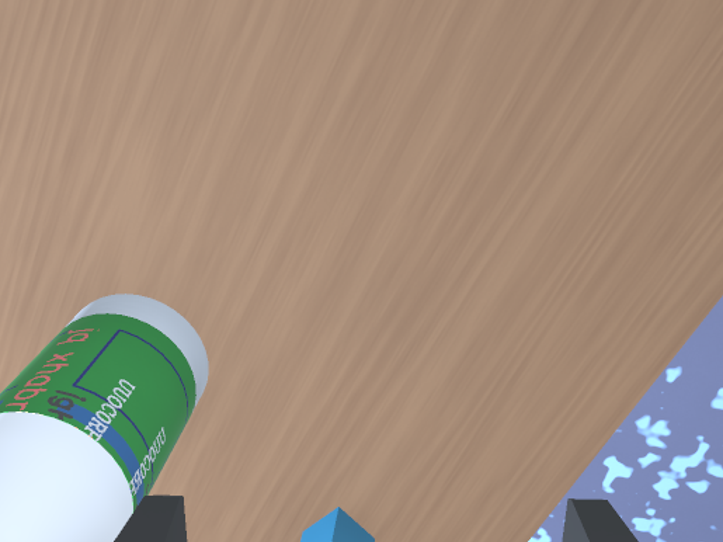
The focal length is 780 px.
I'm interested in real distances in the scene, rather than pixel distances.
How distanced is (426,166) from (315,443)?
0.113 meters

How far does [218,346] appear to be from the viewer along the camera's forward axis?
273 millimetres

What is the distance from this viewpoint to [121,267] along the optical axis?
264 millimetres

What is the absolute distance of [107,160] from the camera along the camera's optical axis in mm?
249

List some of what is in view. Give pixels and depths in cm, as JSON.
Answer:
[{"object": "bottle", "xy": [45, 478], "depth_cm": 19.0}]

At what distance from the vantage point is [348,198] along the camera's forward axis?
0.803ft

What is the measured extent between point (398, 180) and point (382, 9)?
0.167 ft

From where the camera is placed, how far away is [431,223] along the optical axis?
245mm

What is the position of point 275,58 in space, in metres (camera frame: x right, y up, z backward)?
(-0.025, 0.063, -0.229)

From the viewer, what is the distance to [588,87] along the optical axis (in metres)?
0.223

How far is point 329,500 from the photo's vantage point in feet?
0.969

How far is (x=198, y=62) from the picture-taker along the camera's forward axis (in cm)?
23.2

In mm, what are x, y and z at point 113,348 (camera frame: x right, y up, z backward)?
(-76, -24, -236)

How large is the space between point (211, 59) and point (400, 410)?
13.4 centimetres
